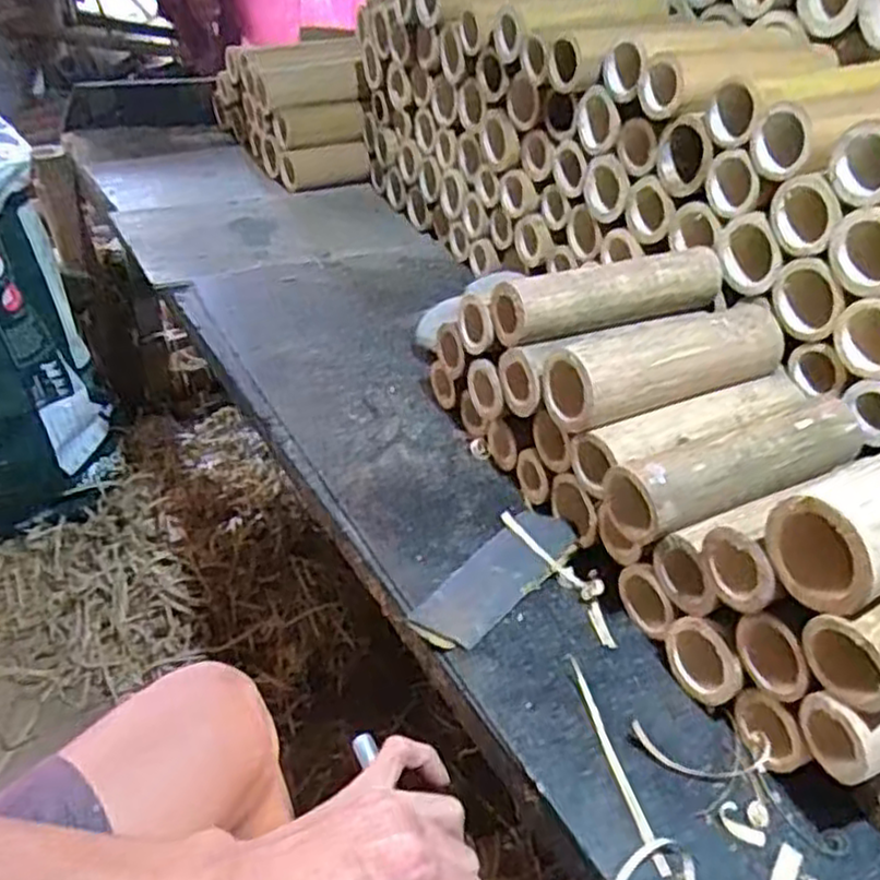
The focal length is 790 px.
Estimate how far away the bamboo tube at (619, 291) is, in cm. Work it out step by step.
Endpoints: (491, 317), (721, 274)
Actual size ~ 17.6 cm
Size in the image = sqrt((721 - 491)**2 + (317 - 274)**2) = 234 px
Distance from the camera = focal length * actual size / size in the image = 790 * 17.6 / 234 = 59.4 cm
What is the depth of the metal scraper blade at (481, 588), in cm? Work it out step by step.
Endpoints: (430, 642), (562, 520)
Actual size ~ 12.4 cm
Size in the image = sqrt((562 - 430)**2 + (642 - 520)**2) = 180 px
Distance from the camera = focal length * actual size / size in the image = 790 * 12.4 / 180 = 54.4 cm
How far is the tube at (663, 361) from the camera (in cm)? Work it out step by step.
Endpoints: (544, 402), (782, 331)
Actual size ~ 17.5 cm
Size in the image = sqrt((782 - 544)**2 + (402 - 331)**2) = 248 px
Distance from the camera = focal length * actual size / size in the image = 790 * 17.5 / 248 = 55.7 cm
